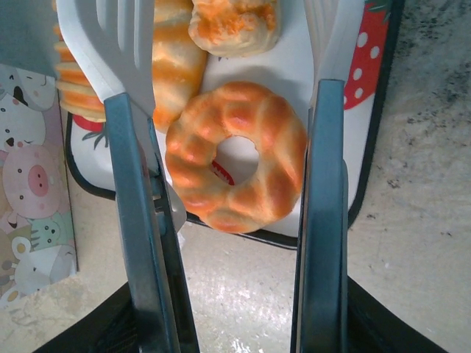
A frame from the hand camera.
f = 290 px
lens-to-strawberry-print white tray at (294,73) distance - 20.5 centimetres
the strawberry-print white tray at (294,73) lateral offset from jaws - 3.9 centimetres right
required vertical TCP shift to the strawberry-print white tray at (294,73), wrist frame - 4.2 centimetres up
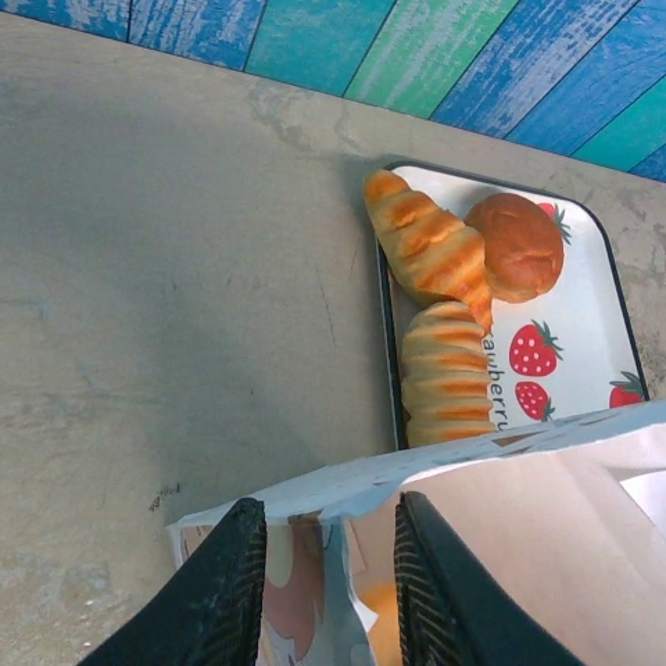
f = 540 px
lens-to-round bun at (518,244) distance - 43.7 centimetres
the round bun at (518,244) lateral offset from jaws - 15.2 centimetres right
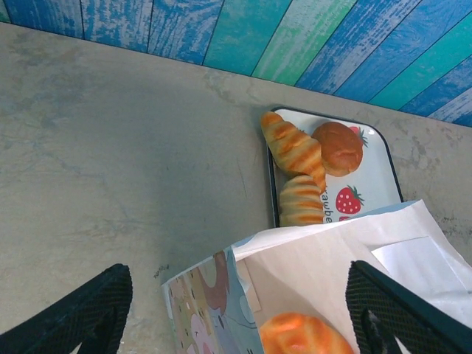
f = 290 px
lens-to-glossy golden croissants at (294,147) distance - 42.4 centimetres
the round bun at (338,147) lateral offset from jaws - 16.1 centimetres right
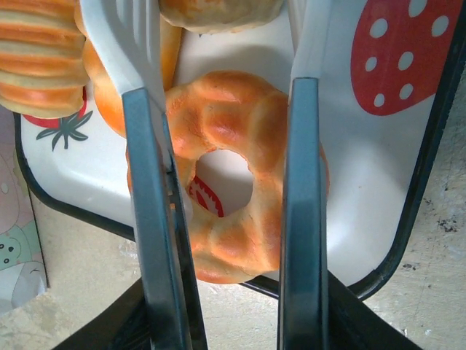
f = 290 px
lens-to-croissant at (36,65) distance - 16.5 centimetres
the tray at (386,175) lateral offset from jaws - 6.7 centimetres right
